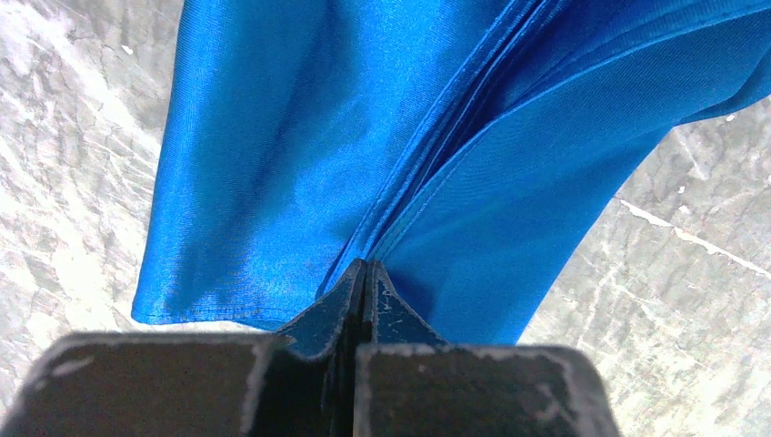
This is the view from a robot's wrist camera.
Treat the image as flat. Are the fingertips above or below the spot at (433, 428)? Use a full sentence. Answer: In the image, the fingertips are above the spot at (433, 428).
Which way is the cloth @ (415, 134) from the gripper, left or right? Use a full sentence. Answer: For alignment with the cloth @ (415, 134), the direction of travel is right.
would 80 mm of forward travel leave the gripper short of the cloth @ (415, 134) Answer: No.
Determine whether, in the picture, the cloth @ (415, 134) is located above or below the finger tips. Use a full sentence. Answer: The cloth @ (415, 134) appears above the finger tips in the picture.
